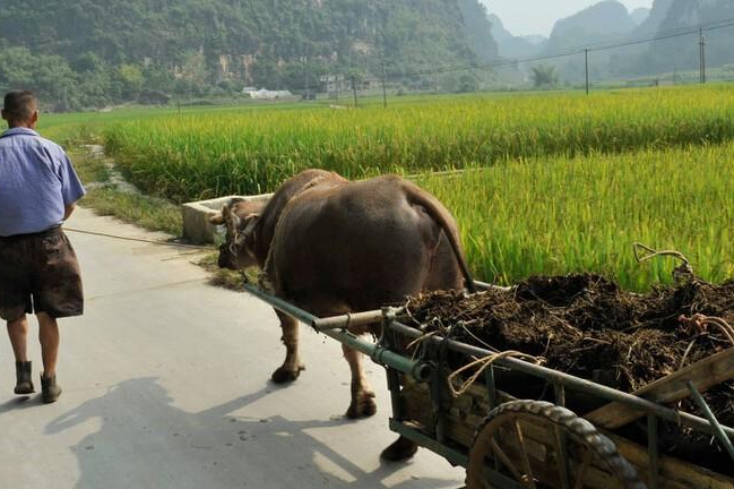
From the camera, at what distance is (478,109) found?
758 inches

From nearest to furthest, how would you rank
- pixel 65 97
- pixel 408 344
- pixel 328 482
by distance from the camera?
pixel 408 344 < pixel 328 482 < pixel 65 97

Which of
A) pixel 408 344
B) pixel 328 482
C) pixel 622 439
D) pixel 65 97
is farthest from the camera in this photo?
pixel 65 97

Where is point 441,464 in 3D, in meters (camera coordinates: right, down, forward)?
(0.34, 0.99, 3.84)

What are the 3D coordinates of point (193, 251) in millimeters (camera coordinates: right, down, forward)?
(-1823, 72, 9287)

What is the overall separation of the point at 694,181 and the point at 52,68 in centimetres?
8247

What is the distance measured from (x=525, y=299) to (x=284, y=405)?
6.56 ft

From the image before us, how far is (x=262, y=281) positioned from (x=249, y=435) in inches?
35.2

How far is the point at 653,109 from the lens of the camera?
1609cm

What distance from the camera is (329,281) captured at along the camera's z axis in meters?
4.26

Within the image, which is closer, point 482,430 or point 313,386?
point 482,430

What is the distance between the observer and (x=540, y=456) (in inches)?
93.9

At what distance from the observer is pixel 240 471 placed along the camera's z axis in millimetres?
3918

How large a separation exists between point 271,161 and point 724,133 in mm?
7962

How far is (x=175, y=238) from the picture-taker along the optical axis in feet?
33.7

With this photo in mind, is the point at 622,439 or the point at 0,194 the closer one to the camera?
the point at 622,439

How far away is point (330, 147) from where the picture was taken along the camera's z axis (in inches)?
487

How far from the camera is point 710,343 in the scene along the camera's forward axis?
237 centimetres

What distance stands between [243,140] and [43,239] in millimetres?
8441

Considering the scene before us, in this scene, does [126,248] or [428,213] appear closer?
[428,213]

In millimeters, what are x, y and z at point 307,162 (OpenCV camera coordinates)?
(-808, -1132, 11804)

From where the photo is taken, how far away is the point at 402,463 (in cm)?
386

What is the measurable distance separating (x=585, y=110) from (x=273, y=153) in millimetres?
7531
